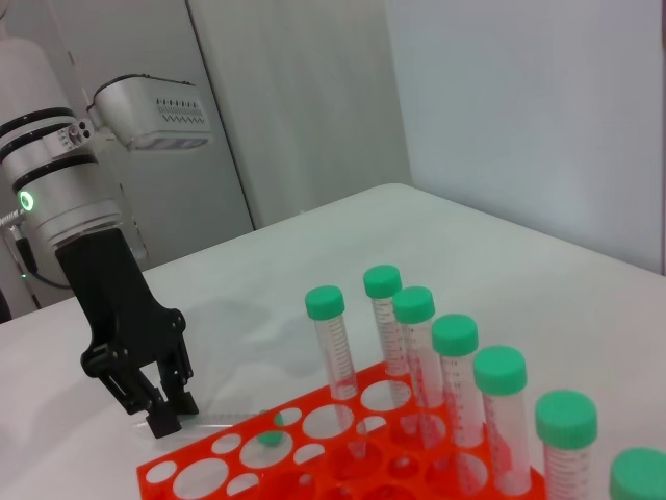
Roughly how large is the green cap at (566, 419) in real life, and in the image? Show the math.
Real span ≈ 2.1 cm
Edge pixels: (566, 391), (566, 449)
Span in the image = 449 - 391 = 58 px
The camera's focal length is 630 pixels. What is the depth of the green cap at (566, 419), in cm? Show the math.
Distance = focal length × real span / span in the image = 630 × 2.1 / 58 = 22.8 cm
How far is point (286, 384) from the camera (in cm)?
50.0
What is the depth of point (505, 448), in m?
0.28
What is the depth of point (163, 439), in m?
0.47
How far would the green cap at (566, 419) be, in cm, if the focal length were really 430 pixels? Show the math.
Distance = focal length × real span / span in the image = 430 × 2.1 / 58 = 15.6 cm
